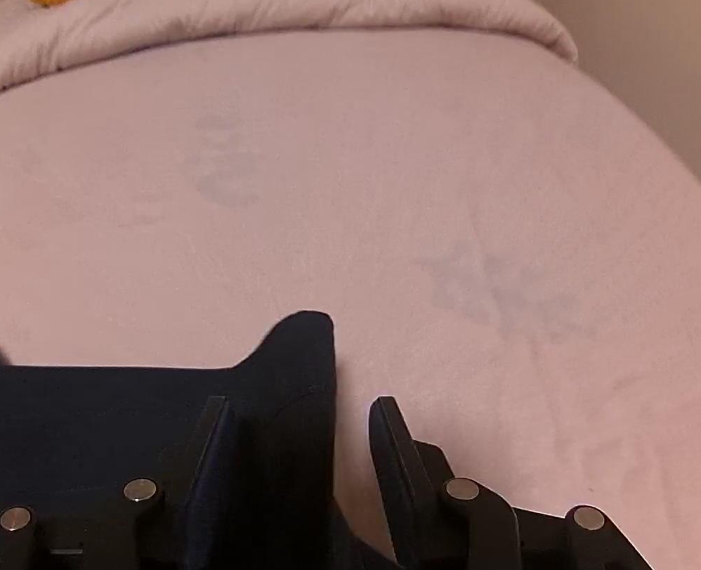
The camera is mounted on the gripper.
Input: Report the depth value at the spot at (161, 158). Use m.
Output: About 0.307 metres.
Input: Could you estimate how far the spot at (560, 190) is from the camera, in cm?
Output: The depth is 30.1 centimetres.
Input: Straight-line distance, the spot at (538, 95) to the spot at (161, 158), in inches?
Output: Estimated: 15.2 inches.
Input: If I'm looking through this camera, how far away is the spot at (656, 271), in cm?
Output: That's 25.2 centimetres.
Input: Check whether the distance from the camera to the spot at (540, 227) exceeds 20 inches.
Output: No.
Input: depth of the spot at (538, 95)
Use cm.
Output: The spot at (538, 95) sits about 41.3 centimetres away.
